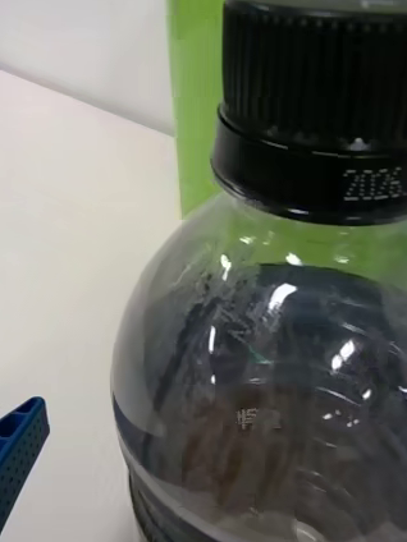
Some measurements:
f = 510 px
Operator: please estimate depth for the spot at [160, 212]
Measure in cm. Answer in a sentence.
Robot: The estimated depth of the spot at [160, 212] from the camera is 37.1 centimeters.
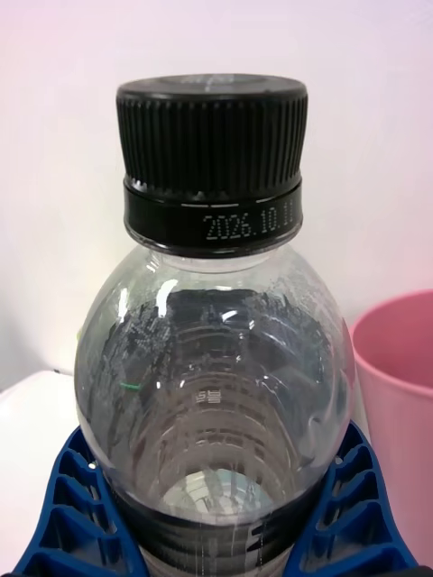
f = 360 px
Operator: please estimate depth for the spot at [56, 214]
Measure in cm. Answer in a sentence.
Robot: The estimated depth of the spot at [56, 214] from the camera is 65.9 centimeters.
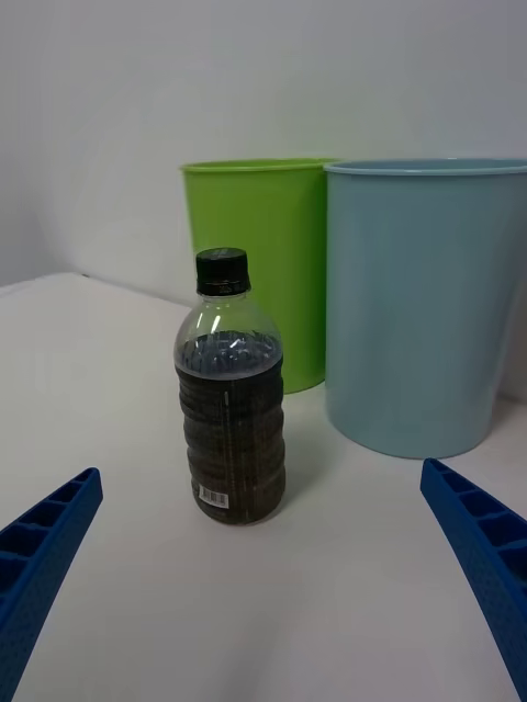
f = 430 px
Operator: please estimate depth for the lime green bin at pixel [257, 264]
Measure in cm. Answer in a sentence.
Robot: The estimated depth of the lime green bin at pixel [257, 264] from the camera is 37.9 centimeters.
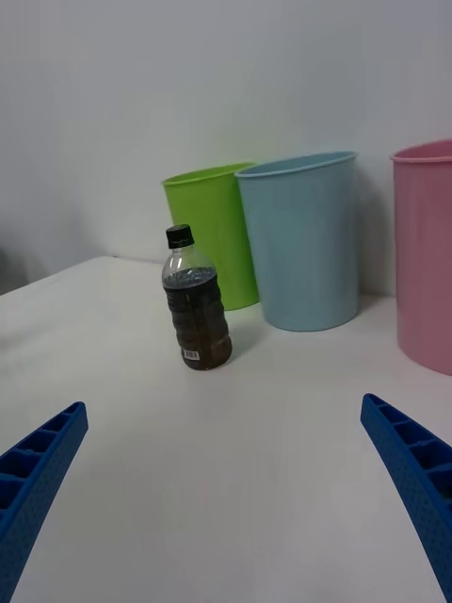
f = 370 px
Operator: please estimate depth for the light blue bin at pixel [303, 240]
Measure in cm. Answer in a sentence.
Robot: The estimated depth of the light blue bin at pixel [303, 240] from the camera is 46.3 centimeters.
